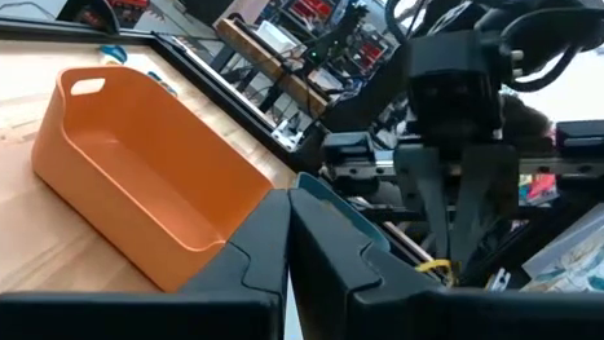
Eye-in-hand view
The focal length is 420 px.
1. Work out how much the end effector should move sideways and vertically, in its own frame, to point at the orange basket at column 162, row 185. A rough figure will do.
left by 10 cm, then down by 14 cm
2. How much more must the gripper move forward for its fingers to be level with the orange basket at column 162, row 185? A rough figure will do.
29 cm
